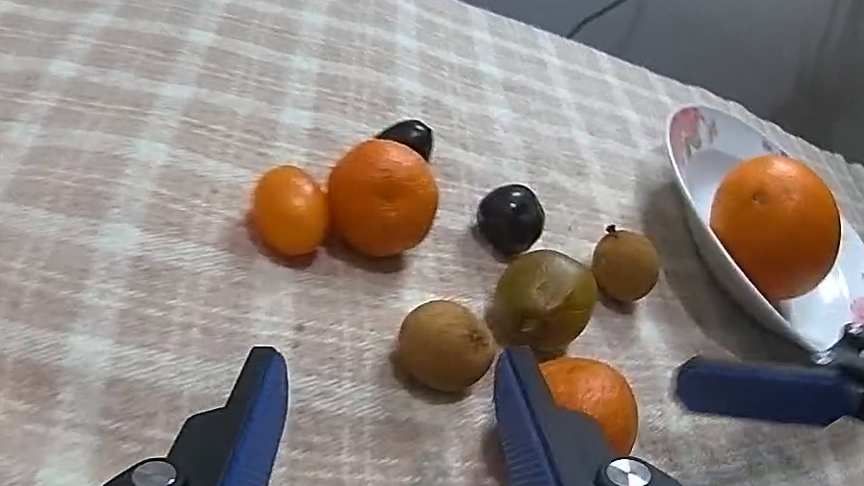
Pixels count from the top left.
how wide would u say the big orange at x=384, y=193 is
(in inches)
1.4 in
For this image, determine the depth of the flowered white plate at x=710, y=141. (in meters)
0.307 m
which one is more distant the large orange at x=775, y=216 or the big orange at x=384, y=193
the large orange
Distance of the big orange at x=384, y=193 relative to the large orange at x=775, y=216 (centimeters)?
16.4 cm
